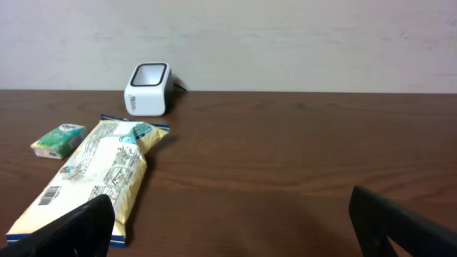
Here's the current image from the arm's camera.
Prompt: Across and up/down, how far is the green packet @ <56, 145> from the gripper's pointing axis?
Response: Aligning the claw with the green packet @ <56, 145> in the gripper's own frame takes 282 mm left and 112 mm down.

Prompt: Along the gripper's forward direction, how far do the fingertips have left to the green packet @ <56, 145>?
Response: To be level with the green packet @ <56, 145>, the gripper must still advance 258 mm.

